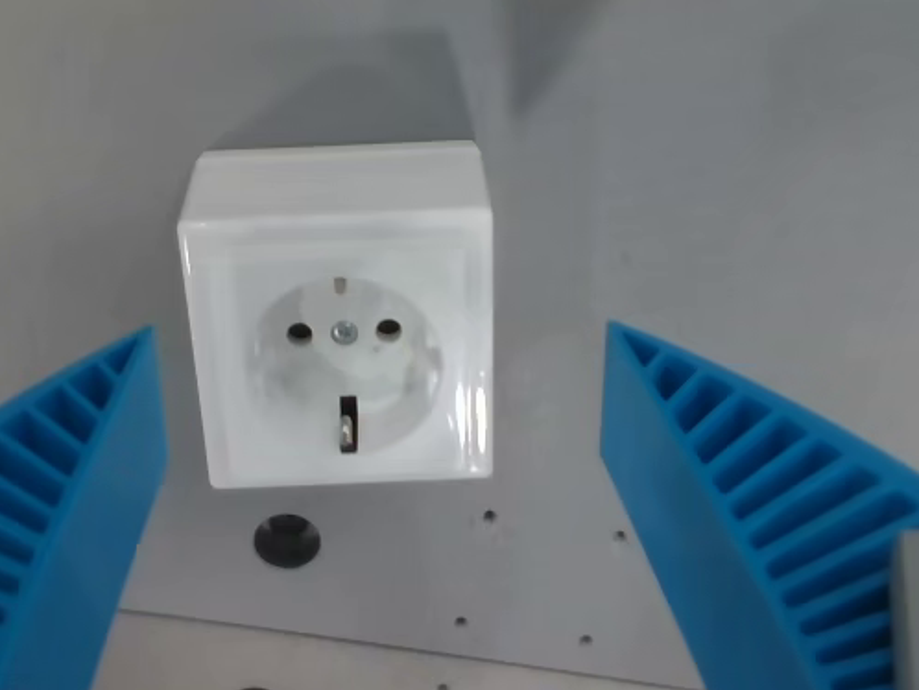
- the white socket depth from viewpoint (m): 0.215
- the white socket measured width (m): 0.060
